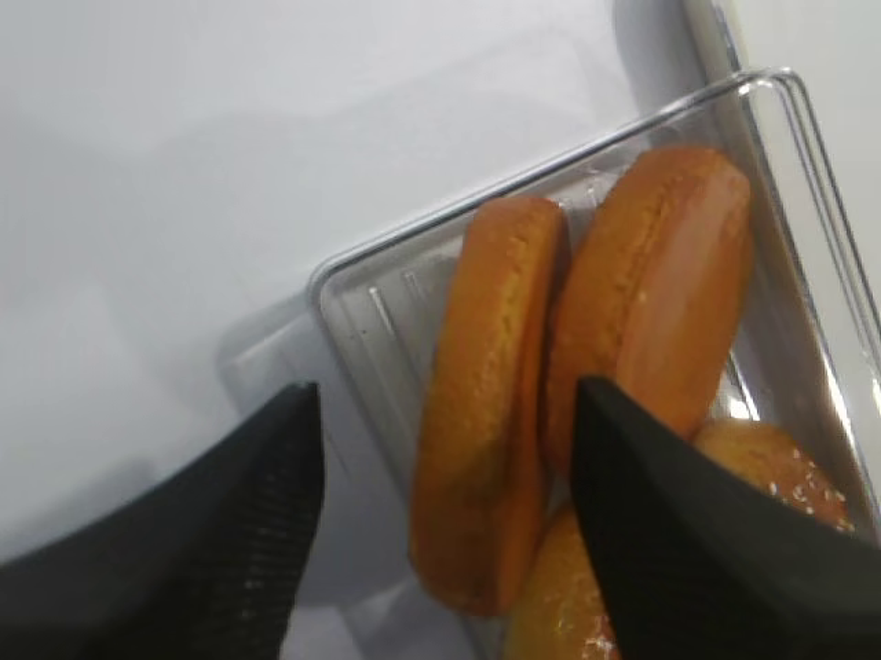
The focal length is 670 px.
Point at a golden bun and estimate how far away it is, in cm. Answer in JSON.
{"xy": [489, 414], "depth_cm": 12.0}
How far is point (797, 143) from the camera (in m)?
0.224
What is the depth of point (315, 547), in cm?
20.6
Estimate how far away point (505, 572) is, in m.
0.139
